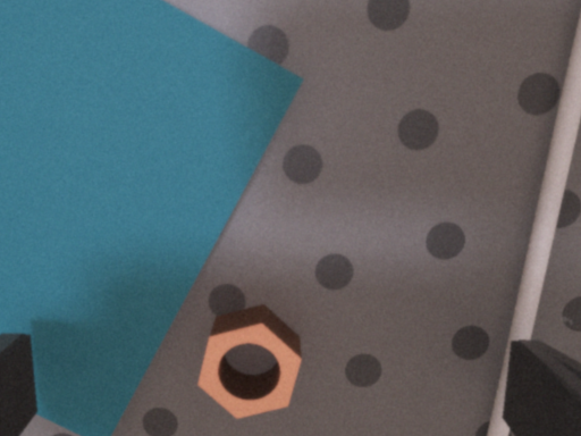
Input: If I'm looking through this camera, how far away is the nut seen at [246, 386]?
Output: 11.6 centimetres
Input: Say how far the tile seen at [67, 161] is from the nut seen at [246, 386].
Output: 6.1 centimetres
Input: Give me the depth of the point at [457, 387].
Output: 12.3 centimetres
